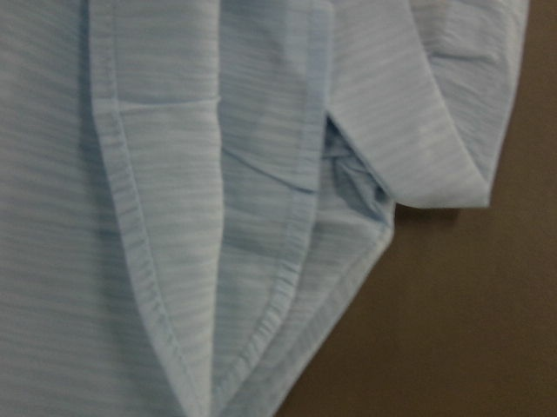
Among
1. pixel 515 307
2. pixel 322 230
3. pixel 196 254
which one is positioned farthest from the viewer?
pixel 515 307

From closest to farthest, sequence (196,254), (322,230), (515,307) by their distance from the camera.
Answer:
(196,254) → (322,230) → (515,307)

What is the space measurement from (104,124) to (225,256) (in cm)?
6.4

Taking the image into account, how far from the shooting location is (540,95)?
190 millimetres

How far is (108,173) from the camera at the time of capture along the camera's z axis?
14.2cm

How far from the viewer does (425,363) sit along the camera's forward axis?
17.5 cm

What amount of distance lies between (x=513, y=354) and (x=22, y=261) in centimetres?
20.7

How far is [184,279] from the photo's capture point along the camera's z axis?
14.1 cm

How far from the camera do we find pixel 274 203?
157 mm

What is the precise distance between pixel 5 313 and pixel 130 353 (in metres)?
0.044

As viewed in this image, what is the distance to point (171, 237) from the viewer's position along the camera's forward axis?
0.140m

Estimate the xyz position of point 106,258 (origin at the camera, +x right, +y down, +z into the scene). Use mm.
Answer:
(-63, 19, 146)

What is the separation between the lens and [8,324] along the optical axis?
13.9 cm

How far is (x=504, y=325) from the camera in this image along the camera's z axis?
0.182 m

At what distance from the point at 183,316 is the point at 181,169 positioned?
0.052 m

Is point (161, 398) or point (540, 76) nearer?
point (161, 398)

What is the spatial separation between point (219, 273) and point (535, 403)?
158 millimetres

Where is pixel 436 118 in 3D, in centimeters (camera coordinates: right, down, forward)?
(6.7, -3.8, 17.2)

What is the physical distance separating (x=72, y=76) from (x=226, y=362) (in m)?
0.120

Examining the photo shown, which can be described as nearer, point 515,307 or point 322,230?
point 322,230

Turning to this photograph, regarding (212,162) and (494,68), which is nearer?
(212,162)

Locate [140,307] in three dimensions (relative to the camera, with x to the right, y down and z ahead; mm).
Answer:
(-49, 35, 141)

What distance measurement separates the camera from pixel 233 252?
0.506 ft
